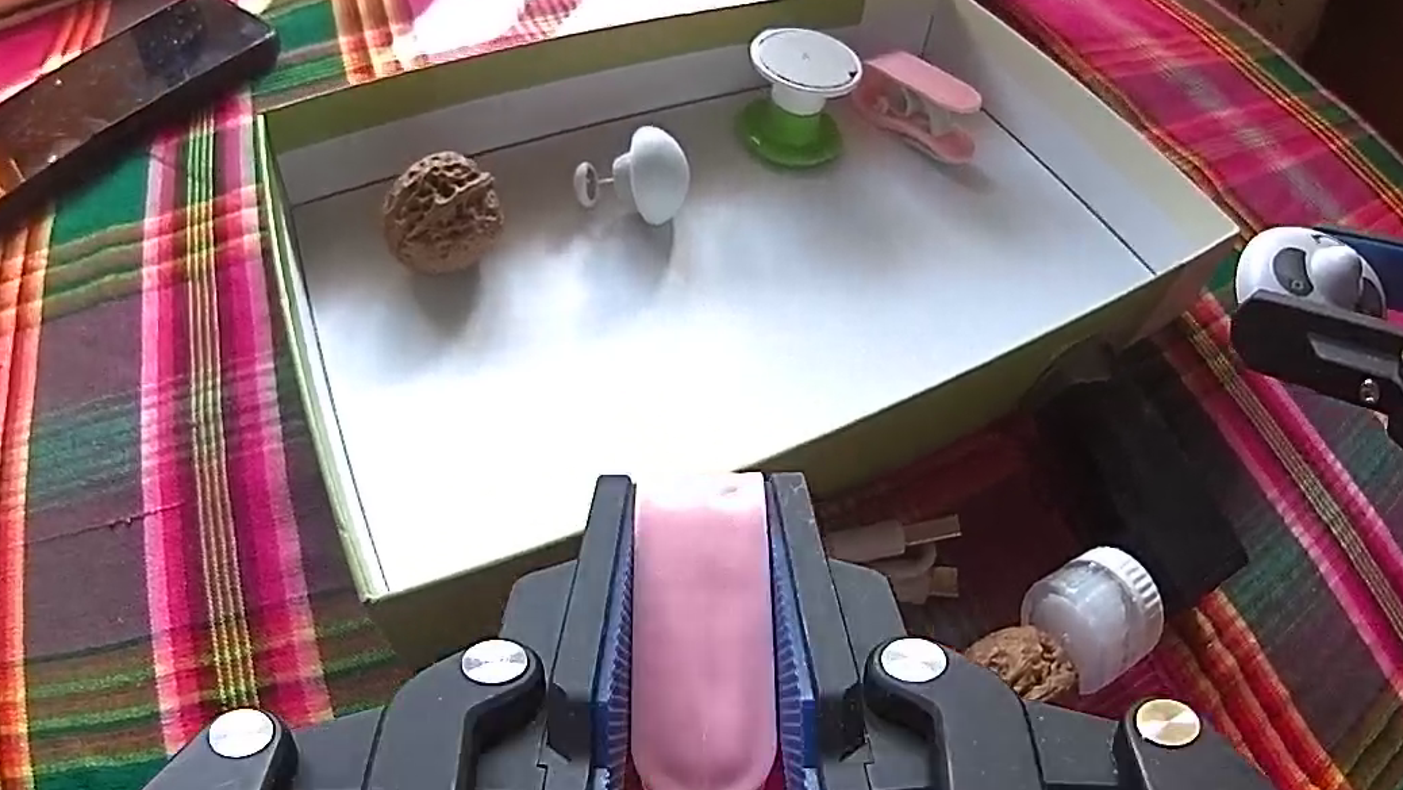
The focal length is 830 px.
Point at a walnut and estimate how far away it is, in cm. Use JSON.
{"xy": [437, 214], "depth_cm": 19.6}
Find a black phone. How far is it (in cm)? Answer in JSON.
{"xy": [196, 49], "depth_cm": 26.2}
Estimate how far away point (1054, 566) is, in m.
0.173
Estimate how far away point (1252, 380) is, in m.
0.216
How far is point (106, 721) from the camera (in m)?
0.123
